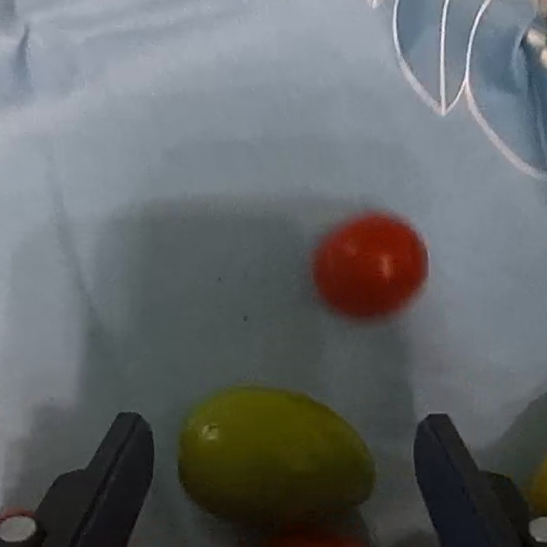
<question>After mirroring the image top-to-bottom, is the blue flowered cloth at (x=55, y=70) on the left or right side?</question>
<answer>left</answer>
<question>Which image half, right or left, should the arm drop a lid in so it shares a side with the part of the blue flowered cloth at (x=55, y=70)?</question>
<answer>left</answer>
